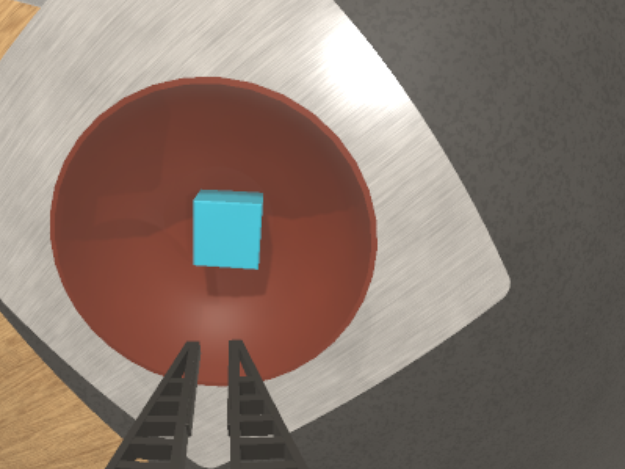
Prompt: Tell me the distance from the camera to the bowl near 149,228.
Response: About 0.221 meters.

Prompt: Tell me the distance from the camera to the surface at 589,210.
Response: About 0.257 meters.

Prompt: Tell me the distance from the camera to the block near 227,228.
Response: About 0.202 meters.

